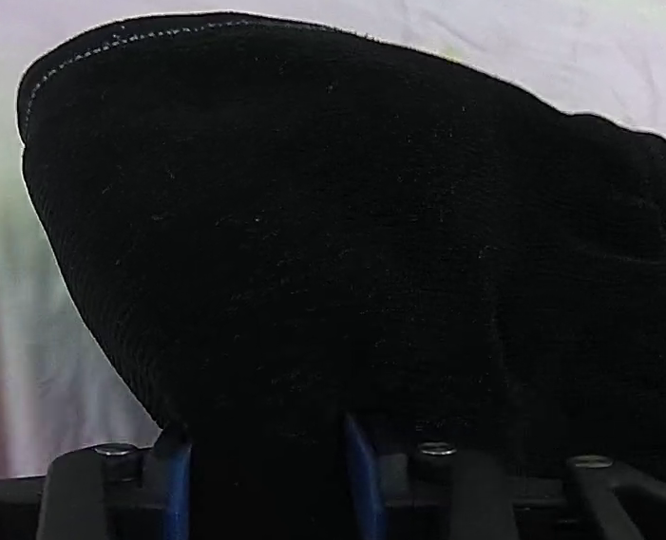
Under 6.2 inches from the camera, the spot at 17,437?
=> no
Give me the range from the camera to the spot at 657,6. Measure in inches. Number only.
=> 27.3
Given the spot at 410,492 and the spot at 10,16, return the one farther from the camera.
=> spot at 10,16
Of the two, the spot at 0,46 and the spot at 504,523, which one is farther back?
=> spot at 0,46
depth of the spot at 242,0
Measure in inches. Number only.
=> 14.1
